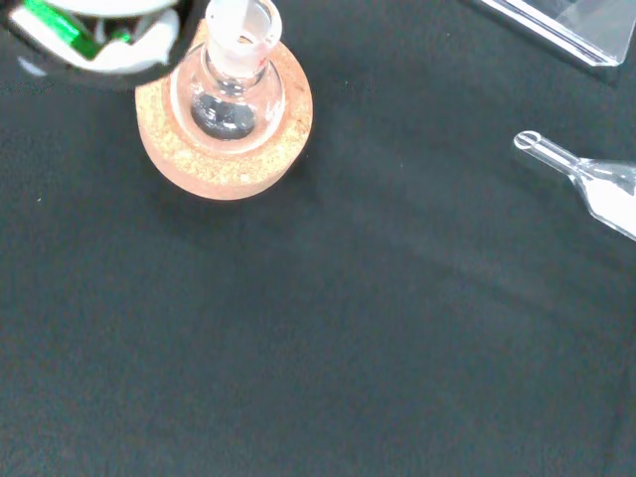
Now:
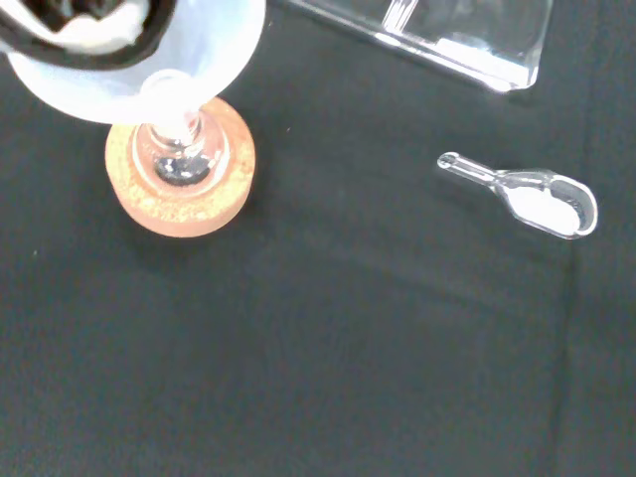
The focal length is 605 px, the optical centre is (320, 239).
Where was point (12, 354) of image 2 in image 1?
[6, 318]
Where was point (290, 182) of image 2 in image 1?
[344, 146]
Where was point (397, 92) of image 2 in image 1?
[474, 53]
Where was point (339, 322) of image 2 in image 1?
[385, 315]
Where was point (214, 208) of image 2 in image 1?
[261, 170]
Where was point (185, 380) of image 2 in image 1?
[206, 366]
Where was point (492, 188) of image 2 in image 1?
[571, 178]
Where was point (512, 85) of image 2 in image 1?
[600, 61]
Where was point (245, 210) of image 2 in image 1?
[291, 173]
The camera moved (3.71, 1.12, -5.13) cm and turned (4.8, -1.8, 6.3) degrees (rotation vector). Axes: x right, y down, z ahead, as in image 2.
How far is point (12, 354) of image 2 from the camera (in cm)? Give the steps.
Match in image 1: (6, 318)
Lens distortion: small
With the camera's turn undone = (6, 318) rotated by (-4.8, 1.8, -6.3) degrees = (38, 402)
Shift in y = 402 − 354 = 48 px
Pixels from centre = 402 − 239 = 163 px
Depth = (focal length × move down − pixels from centre × move ahead) ÷ shift = (605 × 1.12 − 163 × (-5.13)) ÷ 48 = (677.6 − (-836.19)) ÷ 48 = 1513.79 ÷ 48 = 31.5 cm
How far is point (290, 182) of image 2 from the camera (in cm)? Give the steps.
Match in image 1: (344, 146)
Lens distortion: small
With the camera's turn undone = (344, 146) rotated by (-4.8, 1.8, -6.3) degrees = (355, 194)
Shift in x = 355 − 290 = 65 px
Pixels from centre = 355 − 320 = 35 px
Depth = (focal length × move right − pixels from centre × move ahead) ÷ shift = (605 × 3.71 − 35 × (-5.13)) ÷ 65 = (2244.55 − (-179.55)) ÷ 65 = 2424.1 ÷ 65 = 37.3 cm
